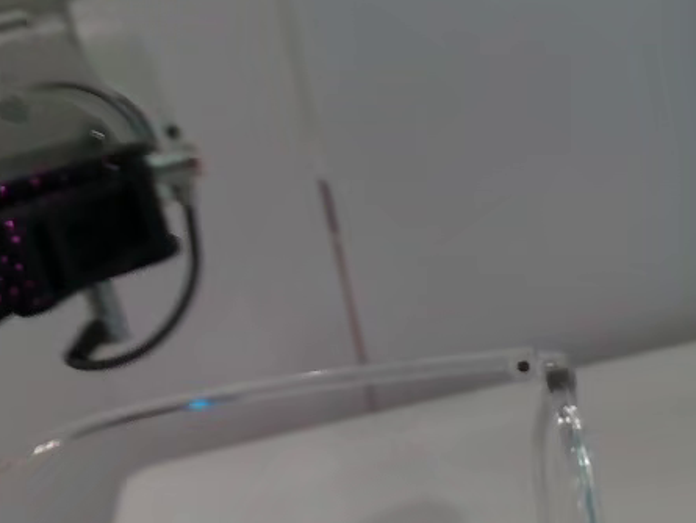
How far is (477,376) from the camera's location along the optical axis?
33.37 inches

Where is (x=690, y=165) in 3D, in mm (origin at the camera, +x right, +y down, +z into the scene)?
(288, -81, 803)

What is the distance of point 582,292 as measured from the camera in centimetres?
83.5

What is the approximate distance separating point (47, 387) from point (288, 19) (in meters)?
0.373

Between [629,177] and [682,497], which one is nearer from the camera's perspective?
[682,497]

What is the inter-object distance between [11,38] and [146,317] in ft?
1.541

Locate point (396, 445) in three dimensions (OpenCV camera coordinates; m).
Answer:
(0.038, 0.145, 0.752)

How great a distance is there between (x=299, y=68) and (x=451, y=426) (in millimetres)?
314

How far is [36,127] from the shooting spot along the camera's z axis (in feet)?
1.170

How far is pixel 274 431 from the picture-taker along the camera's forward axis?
33.71 inches

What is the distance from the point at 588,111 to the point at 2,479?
0.600m

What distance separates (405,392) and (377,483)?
0.526ft

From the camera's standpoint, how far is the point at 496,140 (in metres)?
0.787

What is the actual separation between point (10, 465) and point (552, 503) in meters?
0.476

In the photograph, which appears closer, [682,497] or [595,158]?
[682,497]

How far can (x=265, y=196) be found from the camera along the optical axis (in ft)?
2.601

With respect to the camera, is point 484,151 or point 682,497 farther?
point 484,151

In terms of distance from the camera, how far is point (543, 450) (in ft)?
2.300

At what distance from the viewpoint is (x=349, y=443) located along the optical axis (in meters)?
0.774

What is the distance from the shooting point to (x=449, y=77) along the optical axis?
76.7cm

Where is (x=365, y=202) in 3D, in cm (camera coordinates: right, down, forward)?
(1.5, -5.0, 79.9)
